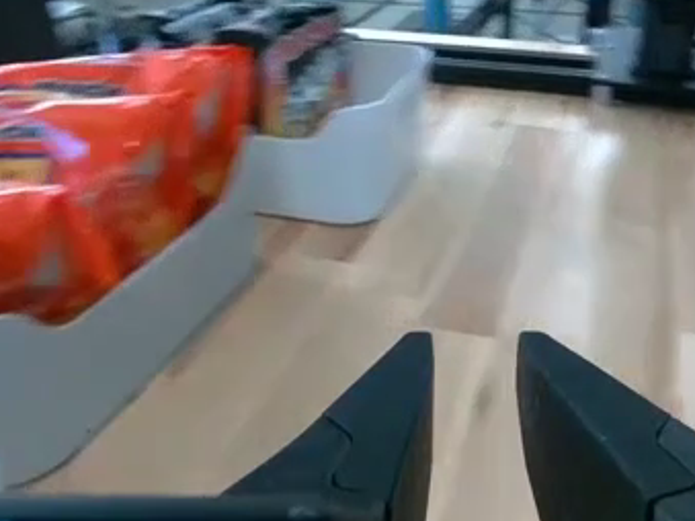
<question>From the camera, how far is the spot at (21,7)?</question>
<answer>around 322.3 centimeters</answer>
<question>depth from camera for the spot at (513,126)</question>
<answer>around 55.2 centimeters</answer>
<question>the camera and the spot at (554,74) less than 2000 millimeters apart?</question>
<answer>yes</answer>
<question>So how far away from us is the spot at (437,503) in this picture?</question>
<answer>around 24.6 centimeters</answer>
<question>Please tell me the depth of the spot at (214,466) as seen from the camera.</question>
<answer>around 27.0 centimeters</answer>
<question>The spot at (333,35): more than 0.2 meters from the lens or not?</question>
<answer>yes</answer>
